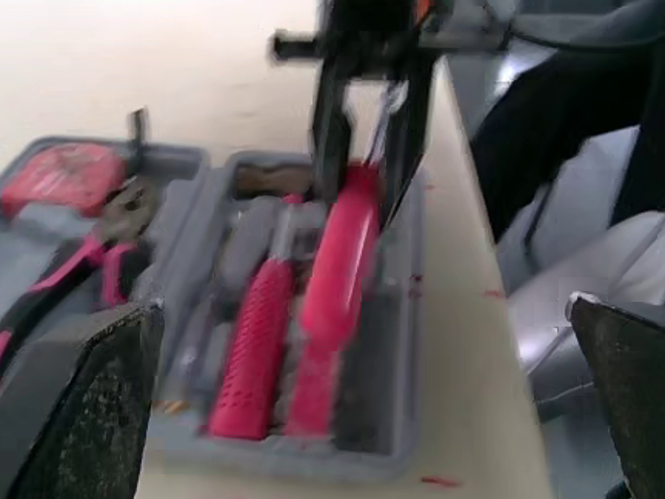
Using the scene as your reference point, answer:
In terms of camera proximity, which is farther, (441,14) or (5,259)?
(5,259)

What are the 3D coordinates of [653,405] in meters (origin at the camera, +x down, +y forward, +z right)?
(0.021, 0.082, 0.043)

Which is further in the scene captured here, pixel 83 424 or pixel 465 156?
pixel 465 156

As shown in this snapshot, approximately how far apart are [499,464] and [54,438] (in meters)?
0.214

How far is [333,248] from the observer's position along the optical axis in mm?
232

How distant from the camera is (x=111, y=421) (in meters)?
0.076

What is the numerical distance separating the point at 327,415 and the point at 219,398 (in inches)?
1.70

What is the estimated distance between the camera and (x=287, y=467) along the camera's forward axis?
0.228m

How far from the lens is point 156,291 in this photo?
0.275 metres

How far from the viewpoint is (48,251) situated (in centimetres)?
31.0

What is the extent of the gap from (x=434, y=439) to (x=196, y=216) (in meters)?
0.162

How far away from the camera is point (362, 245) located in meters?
0.236

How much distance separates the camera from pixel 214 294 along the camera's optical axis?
0.283m

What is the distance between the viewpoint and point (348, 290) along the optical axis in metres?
0.220

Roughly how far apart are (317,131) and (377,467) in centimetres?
13.3

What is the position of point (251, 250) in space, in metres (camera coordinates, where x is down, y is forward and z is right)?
(0.000, 0.300, -0.040)

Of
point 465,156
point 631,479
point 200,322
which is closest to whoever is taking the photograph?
point 631,479

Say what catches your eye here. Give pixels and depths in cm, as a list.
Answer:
- grey plastic case [280,448]: 22.8 cm
